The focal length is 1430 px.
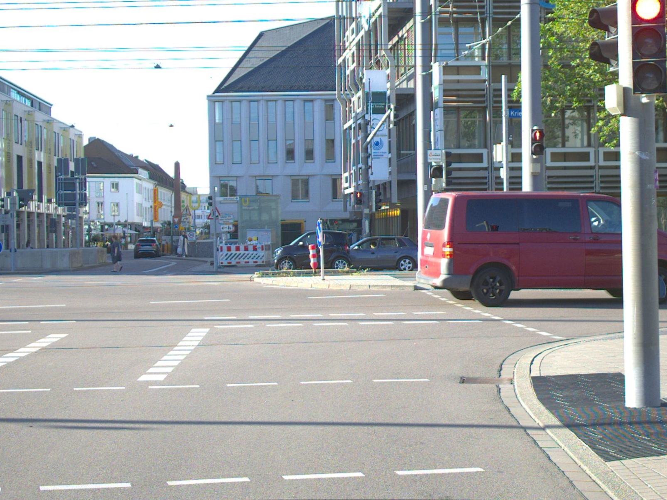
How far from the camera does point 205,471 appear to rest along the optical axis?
8729 mm

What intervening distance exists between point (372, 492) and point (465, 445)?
1.90 m

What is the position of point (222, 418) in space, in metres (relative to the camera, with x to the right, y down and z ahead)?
(-0.85, 1.29, 11.05)

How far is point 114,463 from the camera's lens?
897 centimetres

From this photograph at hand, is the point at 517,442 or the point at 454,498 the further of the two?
the point at 517,442

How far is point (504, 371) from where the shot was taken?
14.5 m

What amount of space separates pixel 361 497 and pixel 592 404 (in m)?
4.21

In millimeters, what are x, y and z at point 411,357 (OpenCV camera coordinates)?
(862, 1178, 15733)

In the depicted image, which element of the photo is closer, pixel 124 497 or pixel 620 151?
pixel 124 497

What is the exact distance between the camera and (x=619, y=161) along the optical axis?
217 ft

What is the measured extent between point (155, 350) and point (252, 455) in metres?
7.98

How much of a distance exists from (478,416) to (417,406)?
0.74 m

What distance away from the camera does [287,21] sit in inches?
1466

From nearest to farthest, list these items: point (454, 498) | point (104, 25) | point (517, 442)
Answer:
point (454, 498) → point (517, 442) → point (104, 25)

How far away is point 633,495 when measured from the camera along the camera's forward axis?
315 inches

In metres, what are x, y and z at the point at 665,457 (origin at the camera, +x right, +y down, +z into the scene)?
(2.10, 1.31, 9.01)

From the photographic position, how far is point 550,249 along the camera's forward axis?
24414 mm

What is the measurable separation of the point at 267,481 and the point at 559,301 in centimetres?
1758

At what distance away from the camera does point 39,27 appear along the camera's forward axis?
36.4 meters

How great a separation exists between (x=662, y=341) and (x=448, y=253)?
6.92 meters

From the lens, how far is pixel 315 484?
8.32 m

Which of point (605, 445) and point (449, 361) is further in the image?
point (449, 361)

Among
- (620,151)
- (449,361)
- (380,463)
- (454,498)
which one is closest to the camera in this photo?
(454,498)
